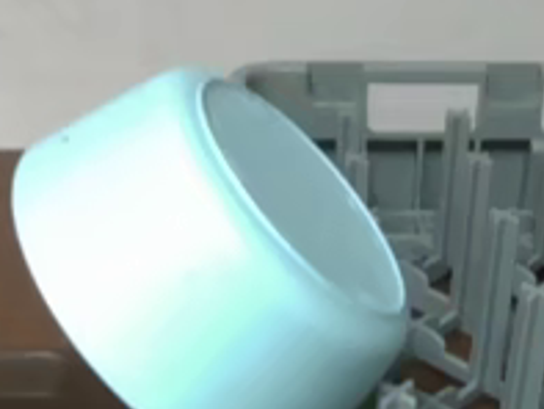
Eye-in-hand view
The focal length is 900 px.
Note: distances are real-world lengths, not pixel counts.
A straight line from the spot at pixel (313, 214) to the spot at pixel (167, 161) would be 0.047 metres long.
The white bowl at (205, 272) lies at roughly 0.200 metres from the camera.
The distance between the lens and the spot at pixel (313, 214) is 0.237 metres.
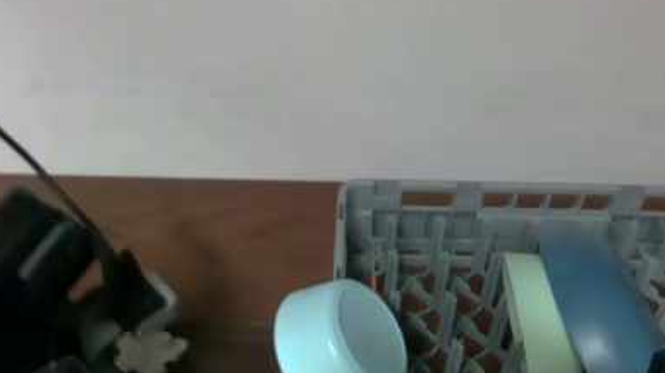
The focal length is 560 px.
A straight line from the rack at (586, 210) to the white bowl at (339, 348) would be 0.395 metres long.
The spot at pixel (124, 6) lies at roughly 0.655 metres from the camera.
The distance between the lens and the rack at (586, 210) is 0.644 metres.
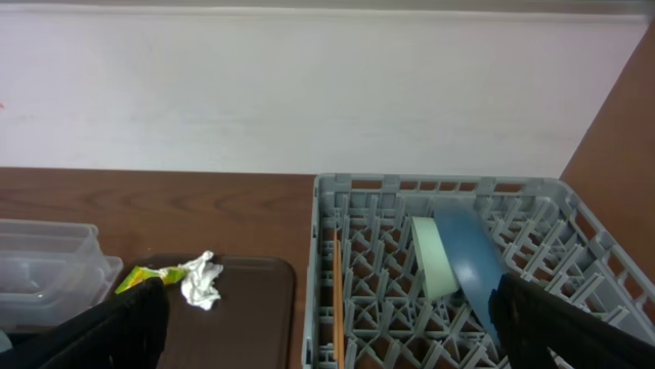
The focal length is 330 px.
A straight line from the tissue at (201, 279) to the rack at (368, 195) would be 0.343 metres long.
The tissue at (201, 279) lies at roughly 0.539 metres from the camera.
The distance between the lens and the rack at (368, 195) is 0.666 metres.
